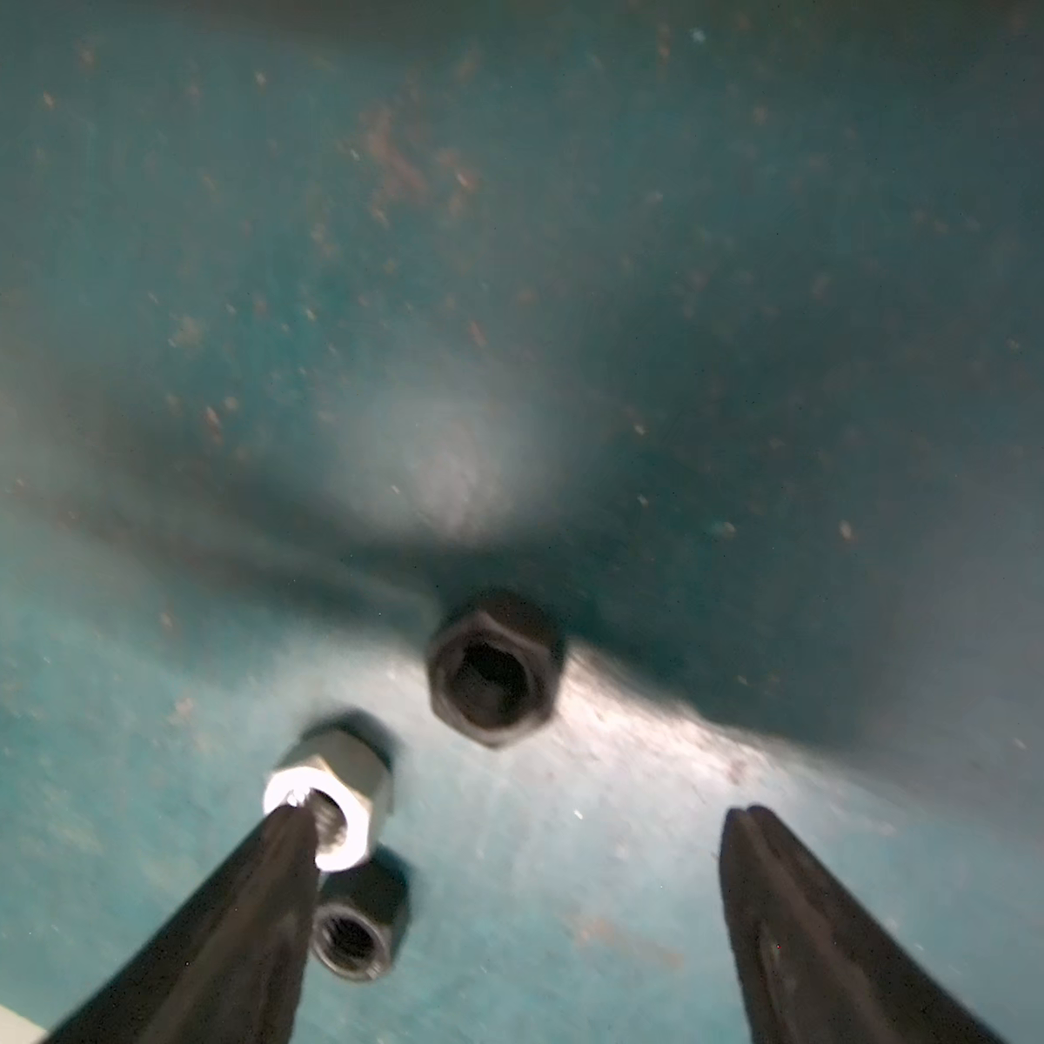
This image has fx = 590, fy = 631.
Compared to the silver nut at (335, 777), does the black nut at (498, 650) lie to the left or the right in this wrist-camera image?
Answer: right
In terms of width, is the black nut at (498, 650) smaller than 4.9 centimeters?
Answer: yes
